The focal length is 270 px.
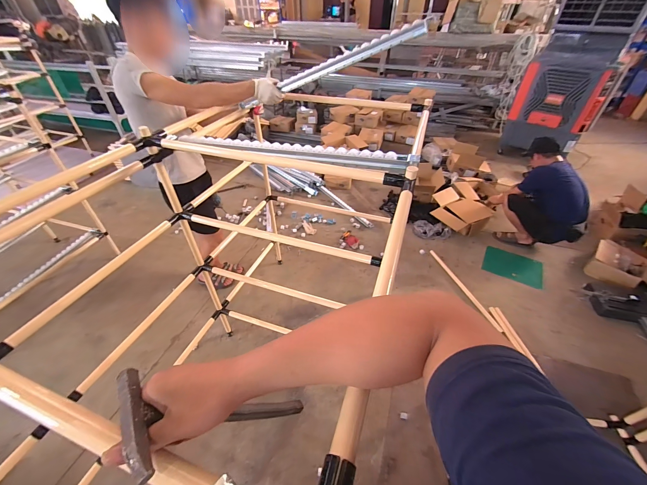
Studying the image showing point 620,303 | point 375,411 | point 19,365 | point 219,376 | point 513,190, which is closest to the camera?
point 219,376

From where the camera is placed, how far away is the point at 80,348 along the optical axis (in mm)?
1610

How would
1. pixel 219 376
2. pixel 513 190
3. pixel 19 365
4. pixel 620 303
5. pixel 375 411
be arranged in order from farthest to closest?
pixel 513 190, pixel 620 303, pixel 19 365, pixel 375 411, pixel 219 376

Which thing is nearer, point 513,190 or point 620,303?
point 620,303

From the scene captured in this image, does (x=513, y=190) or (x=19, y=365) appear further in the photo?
(x=513, y=190)

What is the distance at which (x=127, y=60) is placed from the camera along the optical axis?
1.06 metres

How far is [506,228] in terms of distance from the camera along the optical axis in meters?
2.40

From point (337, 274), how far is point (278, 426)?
40.36 inches

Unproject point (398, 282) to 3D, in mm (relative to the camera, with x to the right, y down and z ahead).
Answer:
(605, 326, 2204)

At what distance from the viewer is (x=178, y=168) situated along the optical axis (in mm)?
1352

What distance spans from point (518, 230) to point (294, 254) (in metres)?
1.90

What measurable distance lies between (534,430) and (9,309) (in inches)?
101.78

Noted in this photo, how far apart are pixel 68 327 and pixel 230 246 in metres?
1.11

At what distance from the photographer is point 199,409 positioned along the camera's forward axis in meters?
0.28

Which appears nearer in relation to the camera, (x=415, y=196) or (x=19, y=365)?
(x=19, y=365)

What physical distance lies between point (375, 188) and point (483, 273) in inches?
49.26

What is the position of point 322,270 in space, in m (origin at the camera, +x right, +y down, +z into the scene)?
(-0.007, 0.216, 2.100)

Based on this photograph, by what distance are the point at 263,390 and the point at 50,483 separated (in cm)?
180.2

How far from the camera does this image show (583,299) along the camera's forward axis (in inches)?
76.81

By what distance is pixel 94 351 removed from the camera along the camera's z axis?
5.195 feet

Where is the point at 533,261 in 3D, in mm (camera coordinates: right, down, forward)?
(1543, 141, 2010)

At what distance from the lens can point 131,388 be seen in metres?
0.29

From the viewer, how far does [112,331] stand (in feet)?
5.60
